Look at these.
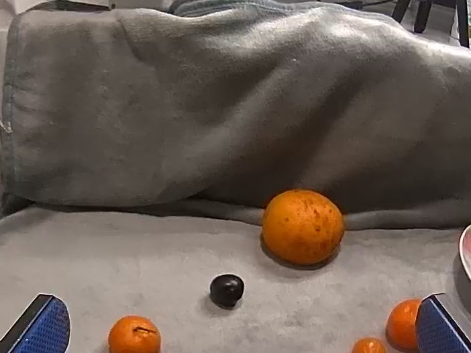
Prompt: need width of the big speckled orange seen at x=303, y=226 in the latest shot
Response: The real-world width of the big speckled orange seen at x=303, y=226 in the latest shot is close to 7.4 cm.

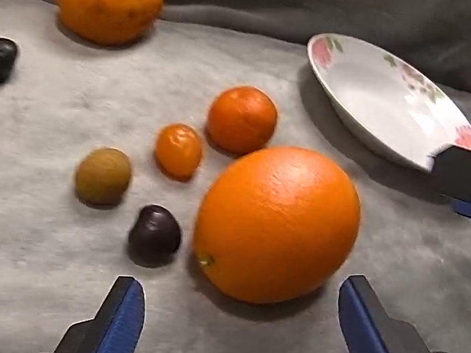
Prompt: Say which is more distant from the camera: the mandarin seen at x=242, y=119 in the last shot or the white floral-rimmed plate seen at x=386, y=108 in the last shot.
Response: Of the mandarin seen at x=242, y=119 in the last shot and the white floral-rimmed plate seen at x=386, y=108 in the last shot, the one with the larger depth is the white floral-rimmed plate.

